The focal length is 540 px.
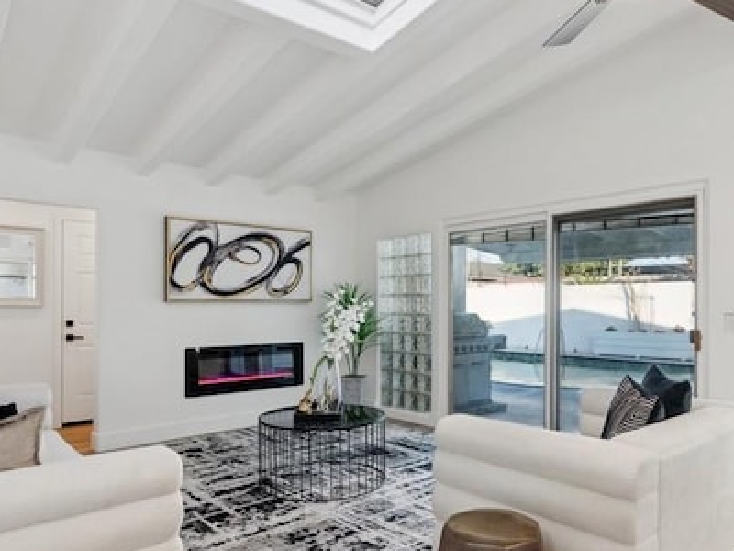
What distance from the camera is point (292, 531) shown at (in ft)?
9.16

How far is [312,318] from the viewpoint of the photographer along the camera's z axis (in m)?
5.93

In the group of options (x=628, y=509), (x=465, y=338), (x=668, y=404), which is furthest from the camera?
(x=465, y=338)

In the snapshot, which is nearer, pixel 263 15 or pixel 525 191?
pixel 263 15

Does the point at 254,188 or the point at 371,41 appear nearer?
the point at 371,41

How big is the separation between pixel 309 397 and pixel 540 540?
7.25ft

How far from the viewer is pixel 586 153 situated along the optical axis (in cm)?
422

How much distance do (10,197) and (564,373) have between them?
4541mm

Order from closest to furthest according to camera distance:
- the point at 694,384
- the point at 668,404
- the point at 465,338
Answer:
the point at 668,404, the point at 694,384, the point at 465,338

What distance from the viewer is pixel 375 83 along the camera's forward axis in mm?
3956

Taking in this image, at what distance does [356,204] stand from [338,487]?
360 cm

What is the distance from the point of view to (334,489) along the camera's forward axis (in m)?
3.41

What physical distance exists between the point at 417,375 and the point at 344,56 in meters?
3.16

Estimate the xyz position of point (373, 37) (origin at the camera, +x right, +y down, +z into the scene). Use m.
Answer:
(0.05, -1.44, 3.44)

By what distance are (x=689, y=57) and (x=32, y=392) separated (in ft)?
15.5

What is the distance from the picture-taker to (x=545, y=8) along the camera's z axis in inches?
130

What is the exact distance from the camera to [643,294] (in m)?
3.93

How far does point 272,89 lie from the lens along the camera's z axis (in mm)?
4025

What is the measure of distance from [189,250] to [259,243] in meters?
0.71

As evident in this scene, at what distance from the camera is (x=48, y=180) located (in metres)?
4.50

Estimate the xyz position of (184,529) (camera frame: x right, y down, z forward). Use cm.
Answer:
(-96, 135, 284)

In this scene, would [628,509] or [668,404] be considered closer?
[628,509]

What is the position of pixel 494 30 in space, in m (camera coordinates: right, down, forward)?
(0.82, -1.55, 3.57)
